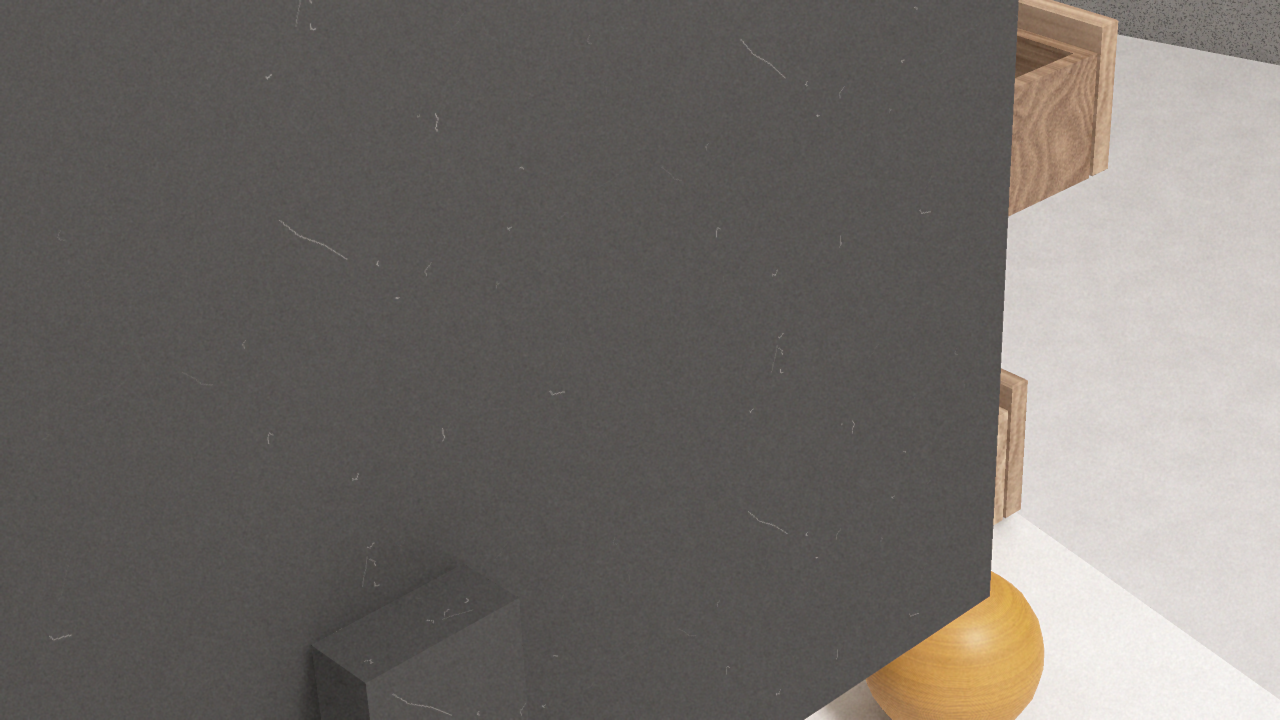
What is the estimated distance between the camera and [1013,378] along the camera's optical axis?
1123 mm

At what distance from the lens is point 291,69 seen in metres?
0.551

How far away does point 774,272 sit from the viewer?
711mm

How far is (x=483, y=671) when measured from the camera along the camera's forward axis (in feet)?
2.090

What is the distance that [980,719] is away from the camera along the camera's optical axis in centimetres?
97.6

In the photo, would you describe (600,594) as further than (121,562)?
Yes

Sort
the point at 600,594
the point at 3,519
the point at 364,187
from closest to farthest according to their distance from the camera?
the point at 3,519
the point at 364,187
the point at 600,594

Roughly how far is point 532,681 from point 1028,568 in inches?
19.26

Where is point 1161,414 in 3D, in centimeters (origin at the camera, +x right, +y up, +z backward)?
(66.6, -7.0, -284.5)

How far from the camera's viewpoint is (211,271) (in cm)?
55.5

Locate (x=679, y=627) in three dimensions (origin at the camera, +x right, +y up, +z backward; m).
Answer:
(0.013, -0.089, -0.739)

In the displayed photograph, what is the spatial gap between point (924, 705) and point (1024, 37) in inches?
13.22

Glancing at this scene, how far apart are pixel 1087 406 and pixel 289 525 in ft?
7.757

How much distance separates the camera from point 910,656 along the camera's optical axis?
973 millimetres

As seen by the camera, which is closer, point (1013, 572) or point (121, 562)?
point (121, 562)

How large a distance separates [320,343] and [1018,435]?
61.4 centimetres

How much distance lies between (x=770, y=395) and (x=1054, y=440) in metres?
2.124

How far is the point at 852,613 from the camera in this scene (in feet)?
2.655

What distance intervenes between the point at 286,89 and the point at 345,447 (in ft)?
0.349

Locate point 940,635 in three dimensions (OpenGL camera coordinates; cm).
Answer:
(13.1, -12.0, -97.0)

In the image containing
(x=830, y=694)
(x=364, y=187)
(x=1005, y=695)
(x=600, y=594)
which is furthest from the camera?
(x=1005, y=695)

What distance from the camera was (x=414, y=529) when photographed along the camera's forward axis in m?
0.636

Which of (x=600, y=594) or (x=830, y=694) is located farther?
(x=830, y=694)
